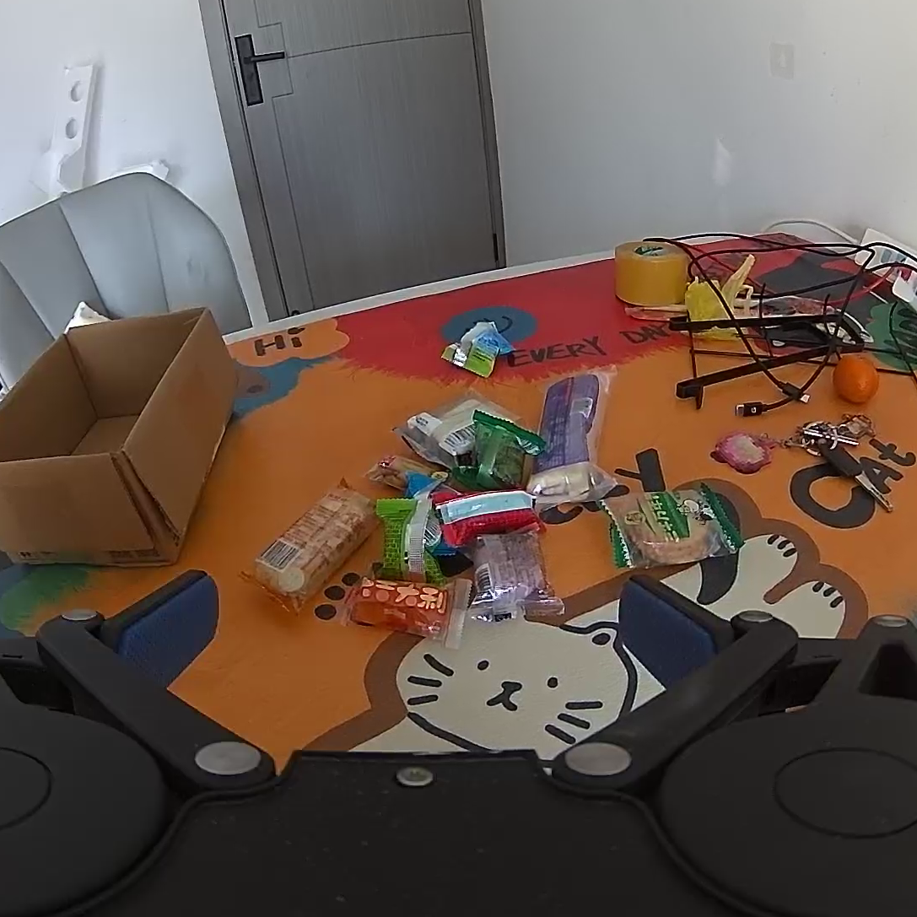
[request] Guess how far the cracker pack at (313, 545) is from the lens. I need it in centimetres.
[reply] 35.3 centimetres
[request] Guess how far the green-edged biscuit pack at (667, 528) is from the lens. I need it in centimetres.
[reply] 32.7 centimetres
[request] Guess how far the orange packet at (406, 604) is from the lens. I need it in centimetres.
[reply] 30.8 centimetres
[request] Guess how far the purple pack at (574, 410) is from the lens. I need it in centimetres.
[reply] 40.8 centimetres
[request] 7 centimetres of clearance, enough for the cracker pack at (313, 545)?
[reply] yes
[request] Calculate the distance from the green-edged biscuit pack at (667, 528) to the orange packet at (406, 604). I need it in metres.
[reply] 0.149 metres
